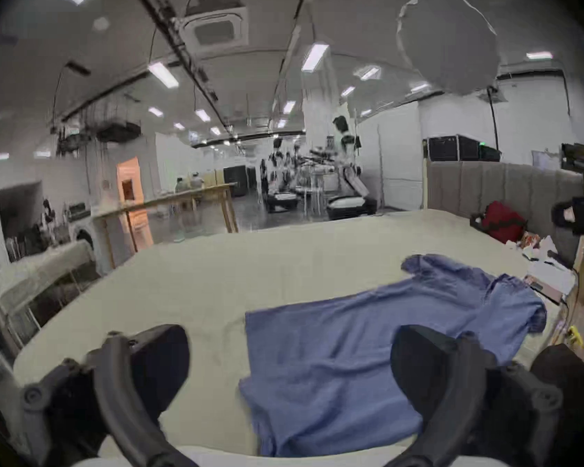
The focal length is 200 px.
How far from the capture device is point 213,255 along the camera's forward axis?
824 mm

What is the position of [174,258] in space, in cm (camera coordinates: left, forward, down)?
(56.5, 83.3, 11.9)

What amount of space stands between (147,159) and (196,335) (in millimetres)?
7470

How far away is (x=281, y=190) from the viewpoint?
4206 mm

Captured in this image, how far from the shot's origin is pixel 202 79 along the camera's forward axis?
537.8 cm

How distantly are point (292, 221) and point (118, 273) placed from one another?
108.30 inches

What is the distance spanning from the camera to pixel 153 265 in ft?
2.496

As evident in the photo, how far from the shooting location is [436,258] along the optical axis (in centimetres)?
48.8

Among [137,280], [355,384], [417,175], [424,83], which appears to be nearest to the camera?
[355,384]

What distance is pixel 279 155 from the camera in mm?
3658

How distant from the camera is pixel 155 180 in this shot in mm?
5599

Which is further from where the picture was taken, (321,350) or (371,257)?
(371,257)

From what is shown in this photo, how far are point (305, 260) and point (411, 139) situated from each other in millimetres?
2884

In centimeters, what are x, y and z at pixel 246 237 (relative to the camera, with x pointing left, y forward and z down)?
(24.3, 102.9, 1.9)

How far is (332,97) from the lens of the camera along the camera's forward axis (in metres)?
5.164

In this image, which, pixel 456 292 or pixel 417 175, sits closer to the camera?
pixel 456 292

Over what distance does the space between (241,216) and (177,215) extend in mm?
3196

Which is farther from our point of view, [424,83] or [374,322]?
[424,83]

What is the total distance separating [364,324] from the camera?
34.2 cm

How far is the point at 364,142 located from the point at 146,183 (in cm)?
689.3

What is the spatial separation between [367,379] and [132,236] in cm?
307.2

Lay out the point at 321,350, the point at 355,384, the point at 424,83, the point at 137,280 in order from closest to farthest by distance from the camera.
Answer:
1. the point at 355,384
2. the point at 321,350
3. the point at 137,280
4. the point at 424,83

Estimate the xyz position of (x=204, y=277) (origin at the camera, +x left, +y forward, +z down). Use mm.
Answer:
(296, 613, 150)
